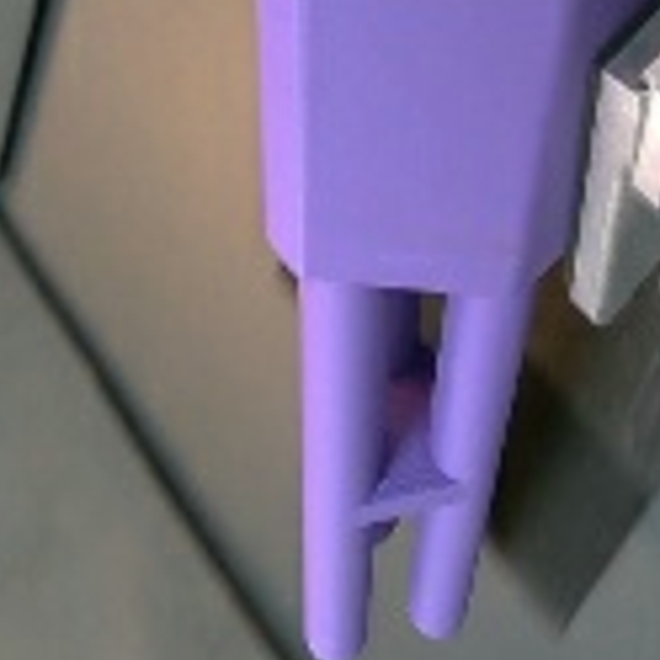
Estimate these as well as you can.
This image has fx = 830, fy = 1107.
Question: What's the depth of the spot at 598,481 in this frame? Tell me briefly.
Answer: I'd say 23.2 centimetres.

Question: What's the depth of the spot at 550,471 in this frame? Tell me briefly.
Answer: I'd say 23.6 centimetres.

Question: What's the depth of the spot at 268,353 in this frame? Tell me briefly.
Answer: I'd say 32.7 centimetres.

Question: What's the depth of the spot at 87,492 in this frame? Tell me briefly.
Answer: I'd say 37.0 centimetres.

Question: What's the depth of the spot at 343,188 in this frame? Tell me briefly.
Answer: I'd say 12.2 centimetres.

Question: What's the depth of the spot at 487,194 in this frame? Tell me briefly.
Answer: I'd say 12.0 centimetres.

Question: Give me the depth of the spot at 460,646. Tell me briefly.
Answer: Maybe 29.0 centimetres.

